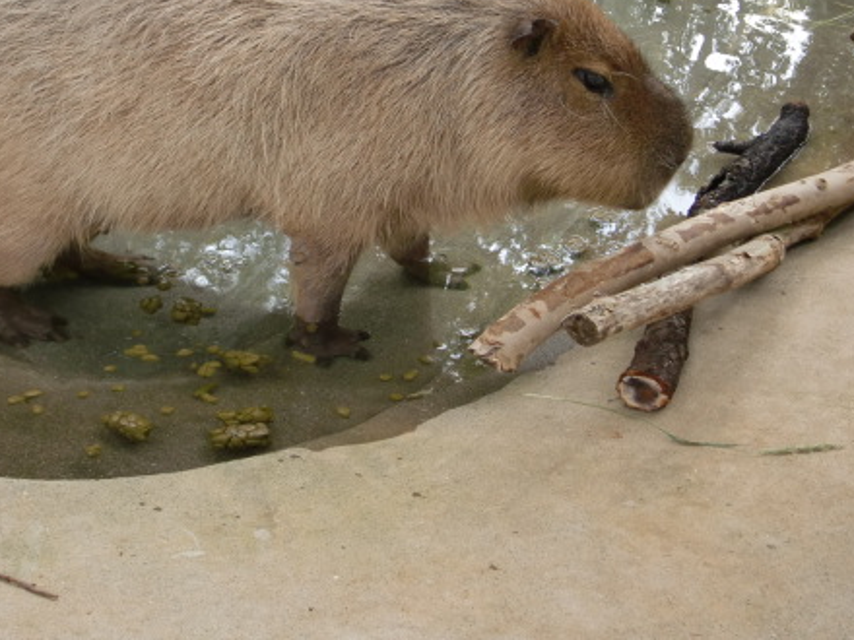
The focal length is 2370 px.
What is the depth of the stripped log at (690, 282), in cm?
309.4
